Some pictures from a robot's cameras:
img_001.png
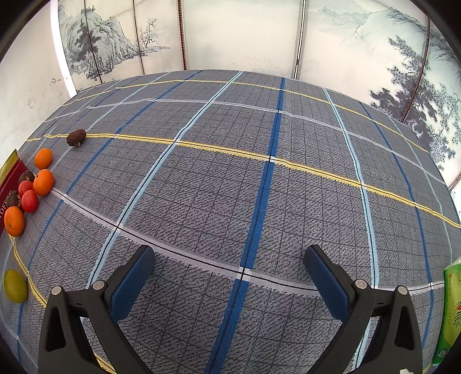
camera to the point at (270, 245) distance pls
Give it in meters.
0.115 m

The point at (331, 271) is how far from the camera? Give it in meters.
0.073 m

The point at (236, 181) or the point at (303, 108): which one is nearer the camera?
the point at (236, 181)

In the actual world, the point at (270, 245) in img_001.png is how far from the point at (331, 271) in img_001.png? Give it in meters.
0.048 m

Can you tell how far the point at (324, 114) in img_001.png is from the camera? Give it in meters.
0.236 m

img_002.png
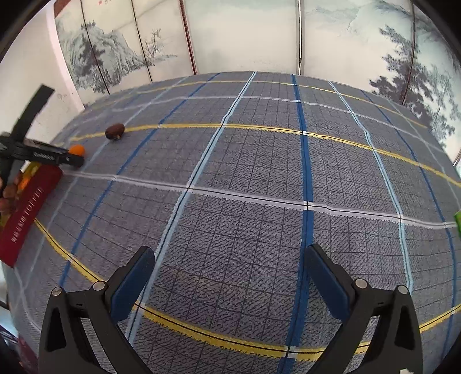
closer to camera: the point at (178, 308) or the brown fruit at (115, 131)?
the point at (178, 308)

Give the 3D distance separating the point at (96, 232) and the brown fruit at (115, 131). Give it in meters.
0.178 m

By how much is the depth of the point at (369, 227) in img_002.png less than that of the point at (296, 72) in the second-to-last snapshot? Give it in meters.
0.441 m

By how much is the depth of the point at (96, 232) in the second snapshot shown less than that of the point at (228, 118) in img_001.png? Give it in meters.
0.075 m

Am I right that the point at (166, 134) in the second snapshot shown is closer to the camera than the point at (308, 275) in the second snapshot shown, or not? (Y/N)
N

